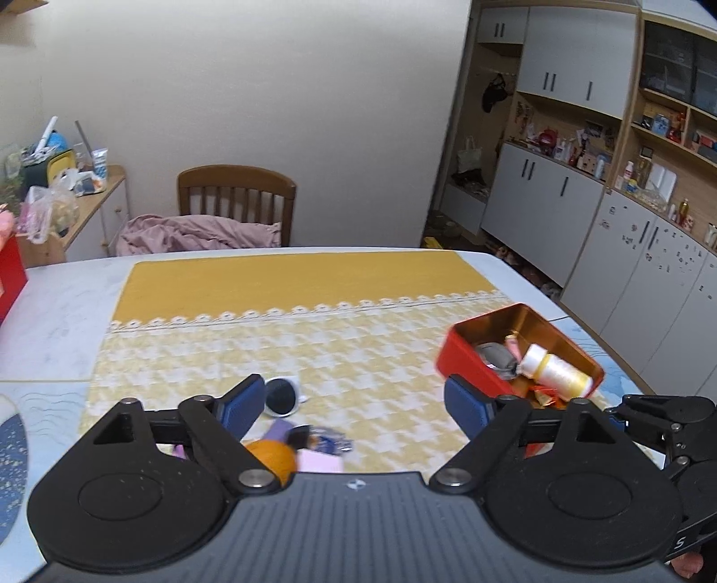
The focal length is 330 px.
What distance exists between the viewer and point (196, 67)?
83.6 cm

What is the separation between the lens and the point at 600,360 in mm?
500

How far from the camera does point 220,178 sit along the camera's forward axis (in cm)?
104.9

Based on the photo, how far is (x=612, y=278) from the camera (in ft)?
5.452

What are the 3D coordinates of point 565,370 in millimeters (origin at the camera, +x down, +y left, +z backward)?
(97, -284, -384)

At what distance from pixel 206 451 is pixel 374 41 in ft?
4.495

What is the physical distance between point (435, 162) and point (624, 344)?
162.3 centimetres

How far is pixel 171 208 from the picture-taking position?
1.089 metres

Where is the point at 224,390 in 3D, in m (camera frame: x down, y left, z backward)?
(0.103, 0.147, -0.347)

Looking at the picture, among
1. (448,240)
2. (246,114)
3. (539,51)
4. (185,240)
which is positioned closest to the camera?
(185,240)

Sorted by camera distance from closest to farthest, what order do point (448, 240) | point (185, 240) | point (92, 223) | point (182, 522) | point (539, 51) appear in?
1. point (182, 522)
2. point (92, 223)
3. point (185, 240)
4. point (539, 51)
5. point (448, 240)

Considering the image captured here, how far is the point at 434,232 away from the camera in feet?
9.535

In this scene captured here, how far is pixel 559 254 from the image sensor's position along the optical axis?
204.4cm

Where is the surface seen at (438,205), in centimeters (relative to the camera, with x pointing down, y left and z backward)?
(-95.0, -83.4, -325.4)

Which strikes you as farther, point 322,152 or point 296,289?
point 322,152

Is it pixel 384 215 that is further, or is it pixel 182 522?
pixel 384 215

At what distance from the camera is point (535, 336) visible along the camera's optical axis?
18.83 inches

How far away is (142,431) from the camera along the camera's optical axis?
2.75 inches

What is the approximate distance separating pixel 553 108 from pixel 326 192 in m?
2.151

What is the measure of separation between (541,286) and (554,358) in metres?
2.167

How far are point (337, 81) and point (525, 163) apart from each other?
1.808 metres

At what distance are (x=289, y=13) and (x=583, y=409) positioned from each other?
130.6cm

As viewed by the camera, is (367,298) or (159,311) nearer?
(159,311)
